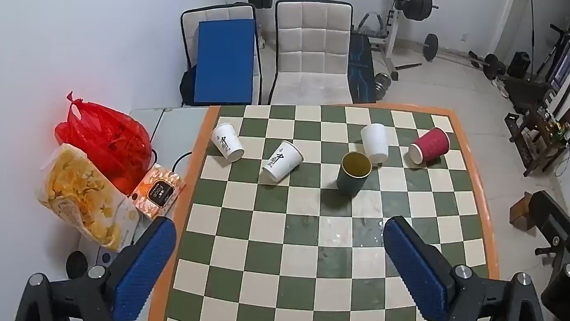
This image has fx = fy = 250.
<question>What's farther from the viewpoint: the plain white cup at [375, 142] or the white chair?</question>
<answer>white chair</answer>
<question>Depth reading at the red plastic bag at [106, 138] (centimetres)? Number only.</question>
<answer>50.4</answer>
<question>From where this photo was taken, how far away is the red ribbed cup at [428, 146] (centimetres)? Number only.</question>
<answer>59.3</answer>
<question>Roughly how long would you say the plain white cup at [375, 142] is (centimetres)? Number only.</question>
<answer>11.3</answer>
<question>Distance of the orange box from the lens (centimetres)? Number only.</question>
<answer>54.6</answer>
